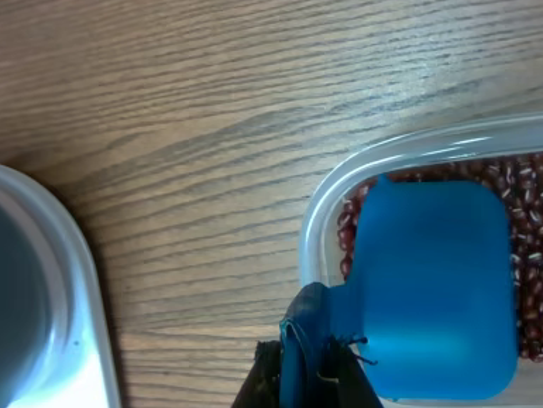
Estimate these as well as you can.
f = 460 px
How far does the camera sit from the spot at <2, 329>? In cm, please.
21.3 centimetres
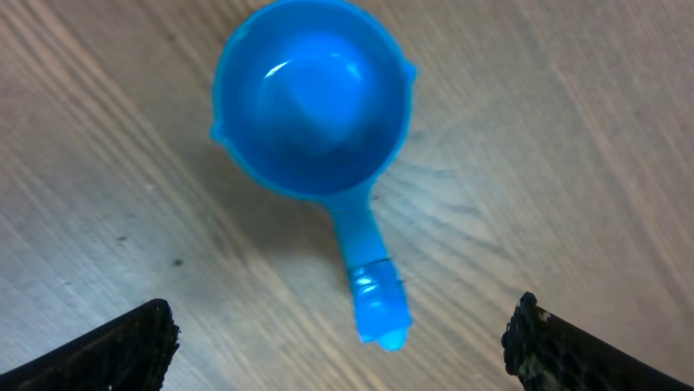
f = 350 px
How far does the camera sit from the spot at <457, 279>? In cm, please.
23.2 centimetres
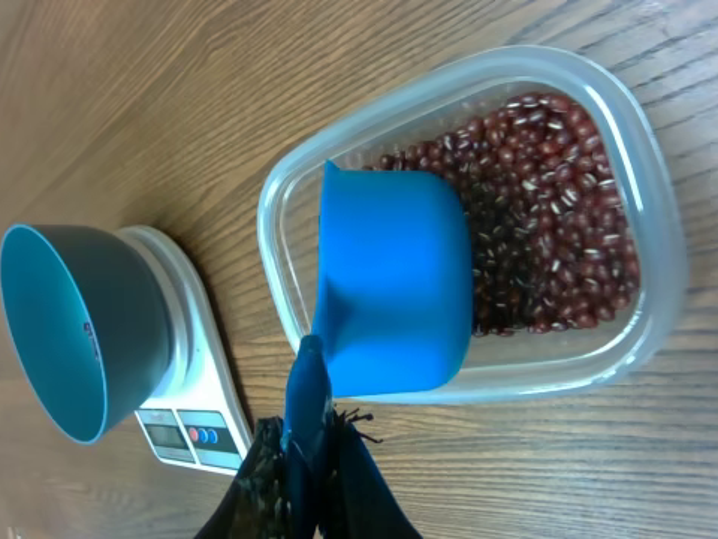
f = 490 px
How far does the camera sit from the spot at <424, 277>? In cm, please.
17.0 centimetres
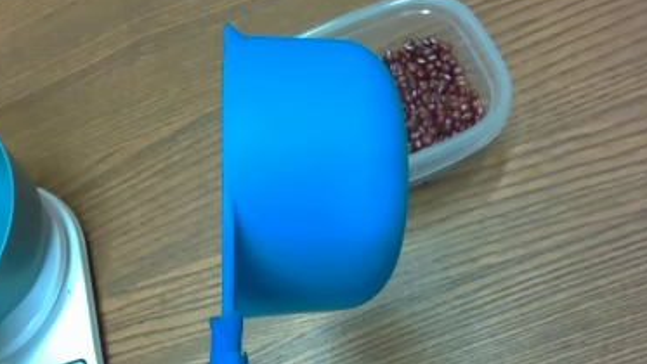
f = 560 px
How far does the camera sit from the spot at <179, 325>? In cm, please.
38.0 centimetres
